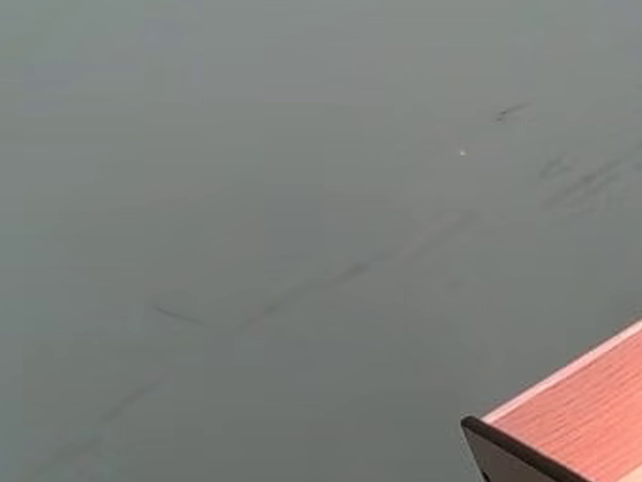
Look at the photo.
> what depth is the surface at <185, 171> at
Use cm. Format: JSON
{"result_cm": 36.4}
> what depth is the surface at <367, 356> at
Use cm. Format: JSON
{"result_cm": 40.2}
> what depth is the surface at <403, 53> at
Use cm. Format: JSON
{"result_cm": 38.1}
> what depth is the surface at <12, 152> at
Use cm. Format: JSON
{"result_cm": 34.5}
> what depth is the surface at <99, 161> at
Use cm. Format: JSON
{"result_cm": 35.4}
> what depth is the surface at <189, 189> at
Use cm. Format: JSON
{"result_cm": 36.6}
